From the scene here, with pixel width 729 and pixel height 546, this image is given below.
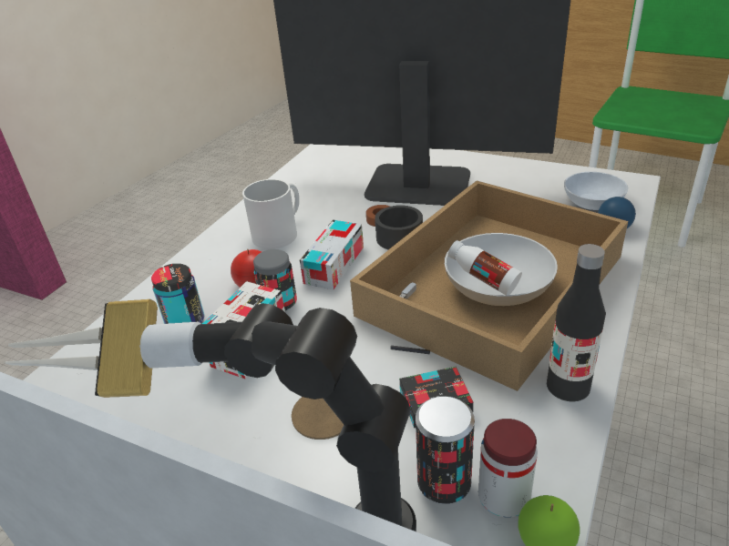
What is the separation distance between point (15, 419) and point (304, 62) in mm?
886

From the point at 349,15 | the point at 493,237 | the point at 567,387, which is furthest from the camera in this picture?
the point at 349,15

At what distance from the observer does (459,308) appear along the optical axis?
1038 mm

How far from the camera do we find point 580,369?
2.714 ft

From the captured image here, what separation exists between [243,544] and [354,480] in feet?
0.635

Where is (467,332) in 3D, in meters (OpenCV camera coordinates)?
(0.146, 0.085, 0.890)

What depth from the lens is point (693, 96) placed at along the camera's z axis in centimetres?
248.0

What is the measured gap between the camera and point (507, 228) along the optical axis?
122.7cm

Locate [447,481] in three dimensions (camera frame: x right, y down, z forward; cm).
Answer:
(9.6, 24.0, 71.8)

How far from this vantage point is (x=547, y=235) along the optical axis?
1195mm

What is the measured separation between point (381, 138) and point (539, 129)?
331mm

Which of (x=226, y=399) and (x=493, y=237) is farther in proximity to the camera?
(x=493, y=237)

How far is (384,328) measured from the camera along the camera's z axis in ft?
3.309

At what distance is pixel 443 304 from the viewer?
1.050 m

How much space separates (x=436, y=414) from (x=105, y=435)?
34.9cm

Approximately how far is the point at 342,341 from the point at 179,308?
1.732ft

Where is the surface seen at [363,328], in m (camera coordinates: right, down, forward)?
(-0.002, 0.091, 1.018)

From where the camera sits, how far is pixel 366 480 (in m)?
0.626

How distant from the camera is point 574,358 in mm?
817

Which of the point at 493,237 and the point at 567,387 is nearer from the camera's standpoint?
the point at 567,387

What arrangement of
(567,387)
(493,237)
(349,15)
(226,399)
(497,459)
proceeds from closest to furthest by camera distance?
(497,459), (567,387), (226,399), (493,237), (349,15)

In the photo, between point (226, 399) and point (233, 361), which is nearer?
point (233, 361)

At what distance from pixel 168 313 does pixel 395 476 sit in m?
0.537
